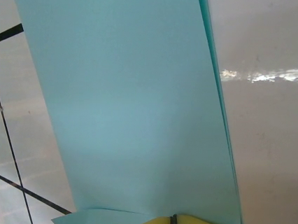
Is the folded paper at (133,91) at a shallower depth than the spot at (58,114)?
yes
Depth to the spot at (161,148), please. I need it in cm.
~9.0 cm
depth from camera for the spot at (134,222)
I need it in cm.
~11.0 cm
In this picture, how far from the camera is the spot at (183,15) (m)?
~0.073 m
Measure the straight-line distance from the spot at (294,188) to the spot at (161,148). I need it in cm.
~4.2 cm
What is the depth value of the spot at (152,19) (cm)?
~8.1 cm
